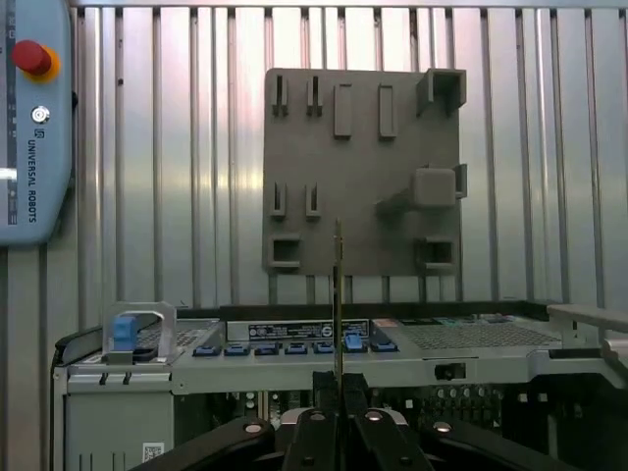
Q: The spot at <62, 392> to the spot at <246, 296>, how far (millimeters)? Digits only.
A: 195
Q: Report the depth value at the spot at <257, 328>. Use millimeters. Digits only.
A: 389
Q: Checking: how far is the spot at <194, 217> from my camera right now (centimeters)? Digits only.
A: 40.9
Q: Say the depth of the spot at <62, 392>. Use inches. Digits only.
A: 9.2
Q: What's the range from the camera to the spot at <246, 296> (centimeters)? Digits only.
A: 40.6
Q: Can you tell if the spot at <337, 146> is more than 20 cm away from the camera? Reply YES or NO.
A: YES
